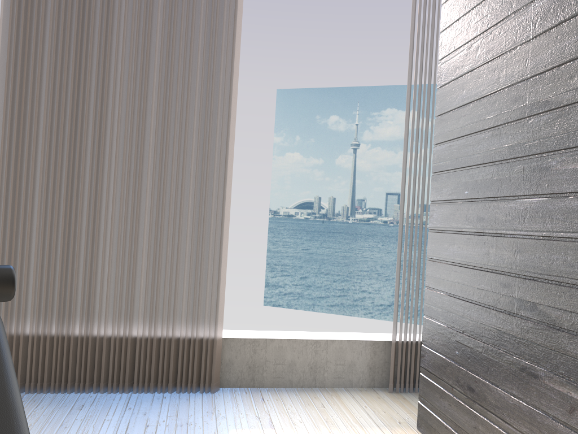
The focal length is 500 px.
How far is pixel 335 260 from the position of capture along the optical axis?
106 ft

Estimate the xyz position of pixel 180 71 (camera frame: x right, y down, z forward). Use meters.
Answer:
(-0.54, -0.72, 2.49)

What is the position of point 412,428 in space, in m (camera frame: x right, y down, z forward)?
(0.55, 0.94, 2.24)

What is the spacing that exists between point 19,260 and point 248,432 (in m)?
1.32

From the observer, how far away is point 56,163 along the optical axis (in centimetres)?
239

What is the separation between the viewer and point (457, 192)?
2.00 m

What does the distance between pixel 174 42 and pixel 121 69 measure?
0.96ft

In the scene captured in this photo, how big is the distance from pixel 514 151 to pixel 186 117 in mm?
1536

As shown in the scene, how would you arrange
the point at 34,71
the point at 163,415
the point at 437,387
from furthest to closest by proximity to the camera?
the point at 34,71
the point at 163,415
the point at 437,387

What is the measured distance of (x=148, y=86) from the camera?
2.46 m

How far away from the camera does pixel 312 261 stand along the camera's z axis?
32803 mm

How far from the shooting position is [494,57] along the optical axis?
1.80m

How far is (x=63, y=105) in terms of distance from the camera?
2387 millimetres

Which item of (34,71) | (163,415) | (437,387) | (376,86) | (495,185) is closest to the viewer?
(495,185)

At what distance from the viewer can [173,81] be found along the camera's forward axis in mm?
2482

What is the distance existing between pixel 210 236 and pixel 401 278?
96.9 ft

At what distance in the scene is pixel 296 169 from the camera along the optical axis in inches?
1314

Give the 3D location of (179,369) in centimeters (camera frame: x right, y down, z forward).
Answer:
(-55, 76, 249)

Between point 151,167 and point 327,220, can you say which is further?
point 327,220

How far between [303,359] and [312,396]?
8.2 inches

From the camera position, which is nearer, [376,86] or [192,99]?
[192,99]

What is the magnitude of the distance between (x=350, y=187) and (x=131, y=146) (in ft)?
98.7

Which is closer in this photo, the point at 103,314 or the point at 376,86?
the point at 103,314
